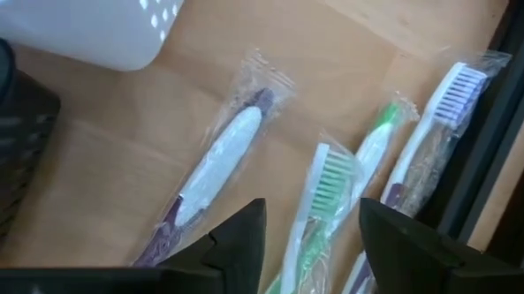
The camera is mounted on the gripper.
Find: distance between gripper tips and the black basket at (30, 105).
0.099 metres.
